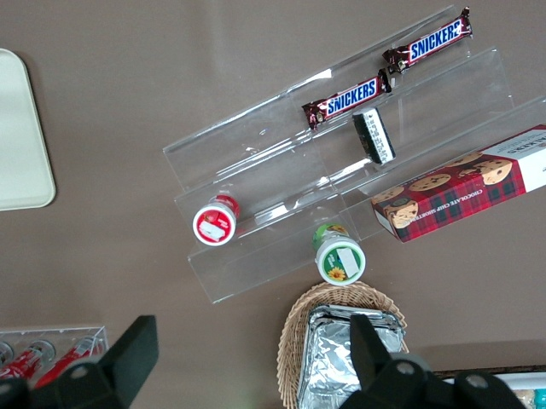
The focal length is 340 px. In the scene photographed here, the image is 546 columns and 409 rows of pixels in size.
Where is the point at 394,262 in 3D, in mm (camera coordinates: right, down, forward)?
(211, 109, 615)

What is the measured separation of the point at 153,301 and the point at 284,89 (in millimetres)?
448

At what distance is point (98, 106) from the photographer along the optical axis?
1.820ft

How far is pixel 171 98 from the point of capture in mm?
551

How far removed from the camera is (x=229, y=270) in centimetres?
50.5

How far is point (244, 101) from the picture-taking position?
0.55m

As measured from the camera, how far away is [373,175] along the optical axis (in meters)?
0.56

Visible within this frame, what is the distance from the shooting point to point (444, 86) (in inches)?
21.43

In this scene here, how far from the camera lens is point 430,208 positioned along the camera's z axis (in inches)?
14.28

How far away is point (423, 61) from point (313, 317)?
1.467 feet

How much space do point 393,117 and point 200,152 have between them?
324 mm

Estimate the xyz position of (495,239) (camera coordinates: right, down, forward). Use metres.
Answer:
(0.384, 0.066, 0.604)

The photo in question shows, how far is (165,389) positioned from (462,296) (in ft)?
1.96

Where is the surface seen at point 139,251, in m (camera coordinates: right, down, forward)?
(-0.249, 0.090, 0.610)

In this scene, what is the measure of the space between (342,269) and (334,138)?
26.9 centimetres

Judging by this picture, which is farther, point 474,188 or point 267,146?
point 267,146

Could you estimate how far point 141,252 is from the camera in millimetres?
611

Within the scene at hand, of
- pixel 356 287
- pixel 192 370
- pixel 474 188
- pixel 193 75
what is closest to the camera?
pixel 474 188

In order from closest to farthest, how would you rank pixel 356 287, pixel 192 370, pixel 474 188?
pixel 474 188, pixel 356 287, pixel 192 370

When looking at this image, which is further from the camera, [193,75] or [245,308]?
[245,308]

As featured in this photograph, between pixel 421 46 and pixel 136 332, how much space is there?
50.1cm

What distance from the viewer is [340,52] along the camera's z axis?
53.4 centimetres
